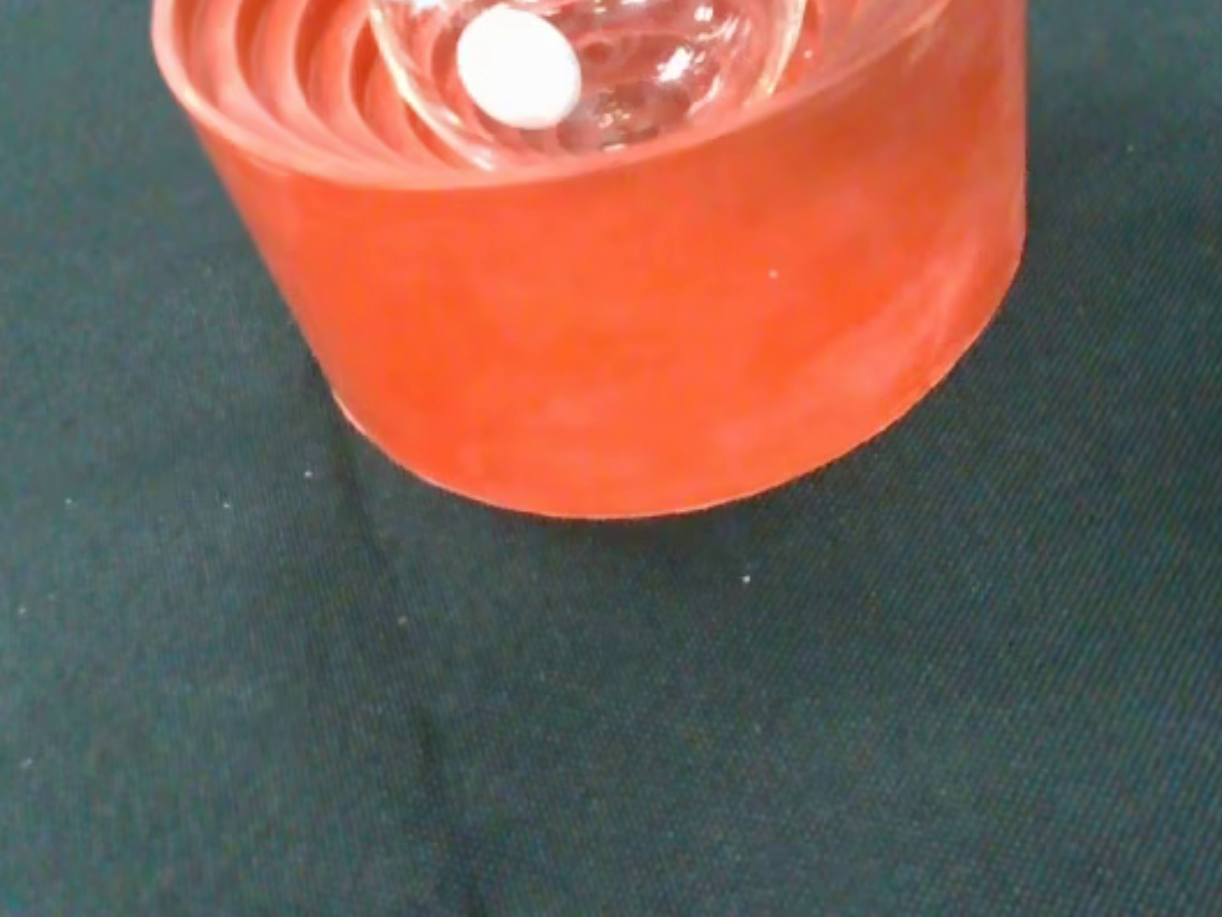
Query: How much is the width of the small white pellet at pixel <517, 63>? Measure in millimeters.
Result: 13
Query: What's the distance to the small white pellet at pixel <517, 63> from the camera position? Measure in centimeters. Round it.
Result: 14
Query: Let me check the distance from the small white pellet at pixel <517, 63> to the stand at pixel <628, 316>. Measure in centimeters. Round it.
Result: 3
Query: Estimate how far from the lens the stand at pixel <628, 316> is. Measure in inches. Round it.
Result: 5
